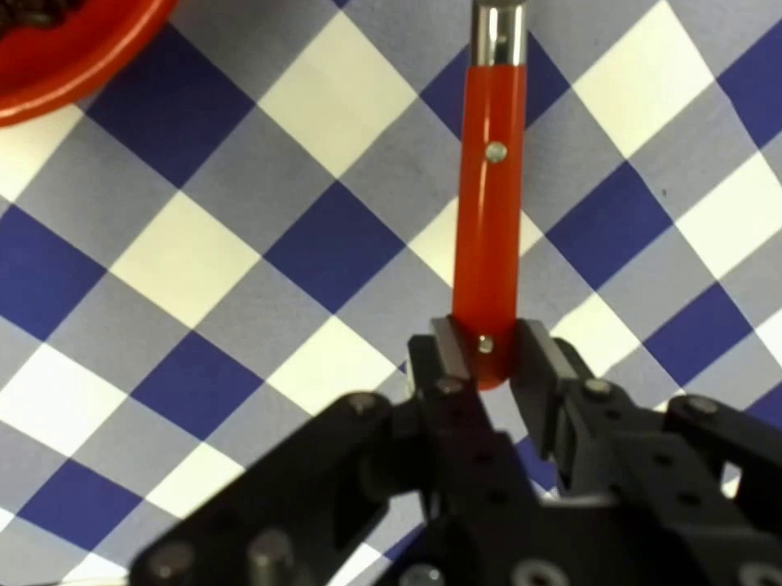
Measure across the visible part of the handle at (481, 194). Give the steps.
Real span ≈ 1.6 cm
Endpoints: (458, 193), (521, 196)
Apparent span = √((521 − 458)² + (196 − 193)²) = 63 px
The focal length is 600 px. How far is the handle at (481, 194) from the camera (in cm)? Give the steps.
Depth = focal length × real span / apparent span = 600 × 1.6 / 63 = 15.2 cm
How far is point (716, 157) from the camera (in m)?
0.243
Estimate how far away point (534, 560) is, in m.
0.075
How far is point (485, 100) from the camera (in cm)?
15.3
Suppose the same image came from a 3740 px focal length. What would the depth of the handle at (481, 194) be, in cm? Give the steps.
Depth = focal length × real span / apparent span = 3740 × 1.6 / 63 = 95.0 cm
